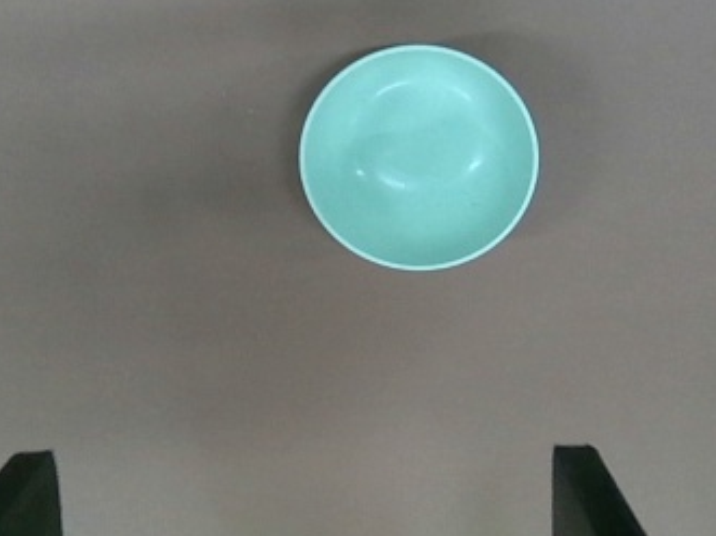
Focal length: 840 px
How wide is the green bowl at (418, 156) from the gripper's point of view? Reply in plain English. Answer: My estimate is 5.4 inches.
